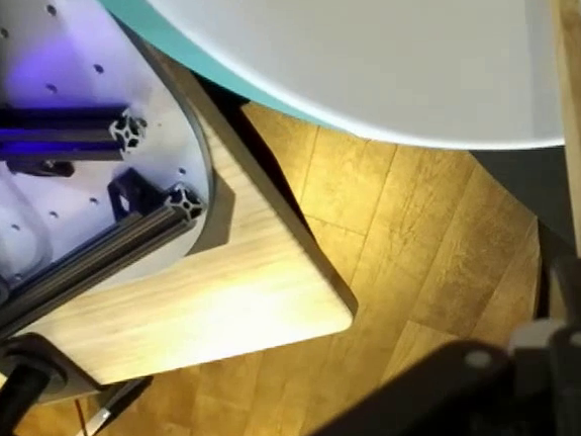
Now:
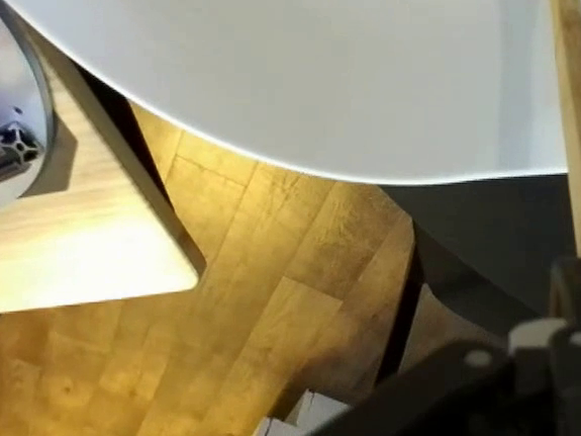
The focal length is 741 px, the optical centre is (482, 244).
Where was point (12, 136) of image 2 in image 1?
[179, 195]
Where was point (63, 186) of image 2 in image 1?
[224, 240]
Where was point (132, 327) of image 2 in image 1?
[270, 382]
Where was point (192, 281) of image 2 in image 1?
[345, 322]
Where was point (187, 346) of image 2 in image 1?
[322, 397]
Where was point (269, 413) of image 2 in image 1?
out of view
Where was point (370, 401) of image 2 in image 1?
on the gripper
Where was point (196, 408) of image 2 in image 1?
out of view
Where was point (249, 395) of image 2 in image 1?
out of view
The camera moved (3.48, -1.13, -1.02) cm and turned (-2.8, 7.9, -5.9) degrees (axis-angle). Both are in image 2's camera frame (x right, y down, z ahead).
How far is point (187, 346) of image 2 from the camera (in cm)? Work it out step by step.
In image 1: (322, 397)
Lens distortion: small
With the camera's turn undone = (322, 397) rotated by (2.8, -7.9, 5.9) degrees = (199, 342)
Disparity in x = 199 − 187 = 12 px
Pixels from centre = 199 − 482 = -283 px
Depth = (focal length × move right − pixels from centre × move ahead) / disparity = (741 × 3.48 − (-283) × (-1.02)) / 12 = (2578.68 − 288.66) / 12 = 2290.02 / 12 = 190.8 cm
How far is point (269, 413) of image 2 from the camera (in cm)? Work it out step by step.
In image 1: out of view, so can't triangulate
Estimated depth ≈ 212.7 cm
